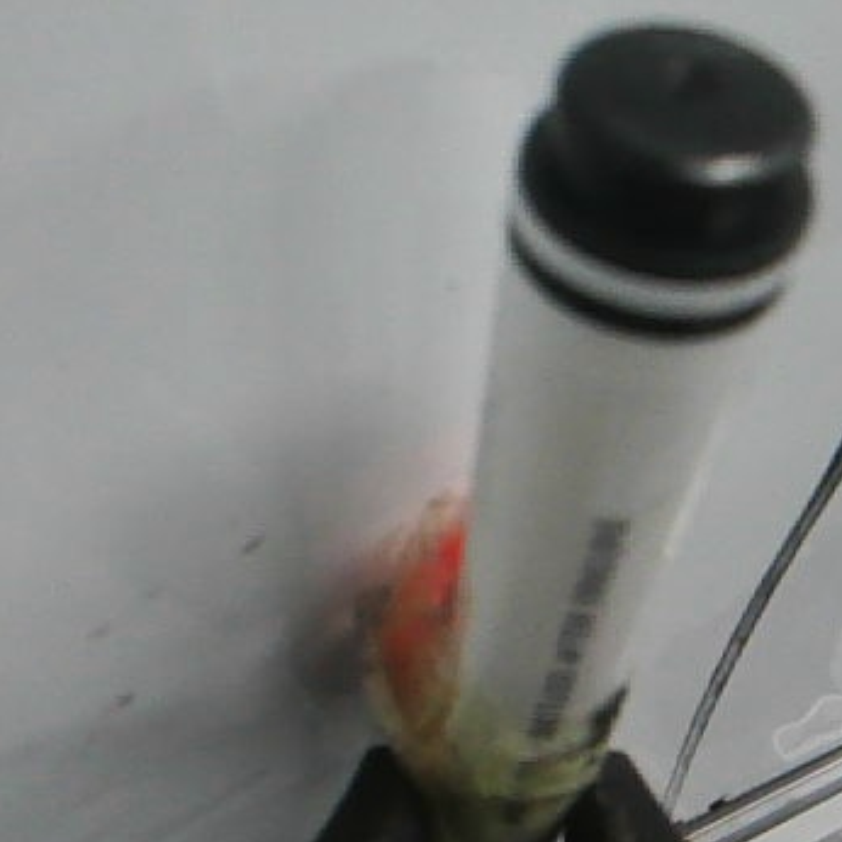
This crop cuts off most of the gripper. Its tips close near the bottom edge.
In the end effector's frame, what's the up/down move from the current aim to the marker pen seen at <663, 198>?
up by 64 mm
